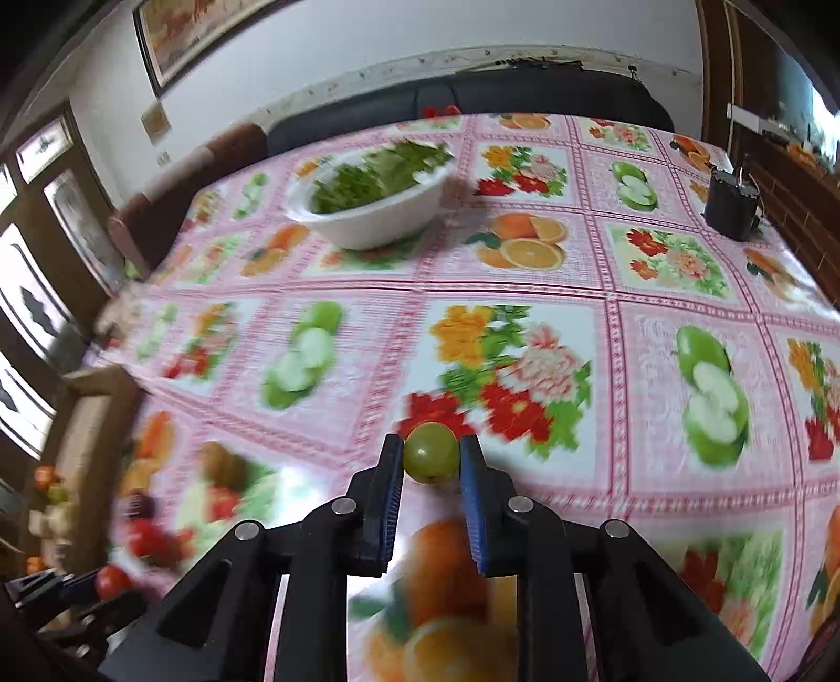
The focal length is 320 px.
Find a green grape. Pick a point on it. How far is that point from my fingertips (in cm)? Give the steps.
Where the fingertips would meet: pixel (431, 450), depth: about 12.9 cm
Green grape: pixel (431, 462), depth: about 11.0 cm
Forward = object depth - fingertip depth = 11.0 - 12.9 = -1.9 cm
Right of the fingertips: about 0.0 cm
Down from the fingertips: about -0.1 cm
Total distance = sqrt(forward^2 + right^2 + down^2) = sqrt((-1.9)^2 + 0.0^2 + (-0.1)^2) = 1.9 cm
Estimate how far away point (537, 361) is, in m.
0.162
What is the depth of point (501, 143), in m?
0.299
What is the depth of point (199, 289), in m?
0.301
